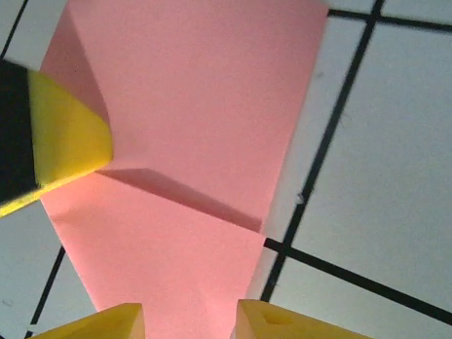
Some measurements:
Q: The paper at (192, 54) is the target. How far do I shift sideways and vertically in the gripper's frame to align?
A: right: 3 mm; up: 45 mm
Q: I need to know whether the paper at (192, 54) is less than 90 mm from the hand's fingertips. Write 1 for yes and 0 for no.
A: 0
